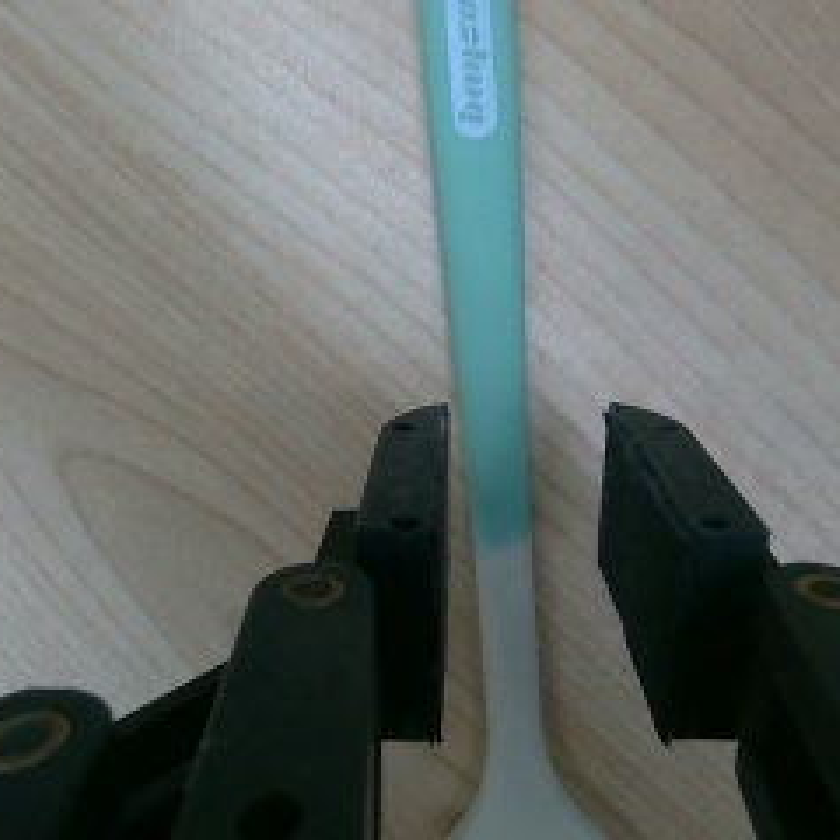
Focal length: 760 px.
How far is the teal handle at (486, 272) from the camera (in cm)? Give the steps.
True size ≈ 1.3 cm
Edge pixels: (446, 275), (523, 271)
Apparent size = sqrt((523 - 446)^2 + (275 - 271)^2) = 77 px
Distance from the camera = focal length * true size / apparent size = 760 * 1.3 / 77 = 12.8 cm
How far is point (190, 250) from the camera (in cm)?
12.7
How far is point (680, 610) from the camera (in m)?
0.075
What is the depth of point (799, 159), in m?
0.130
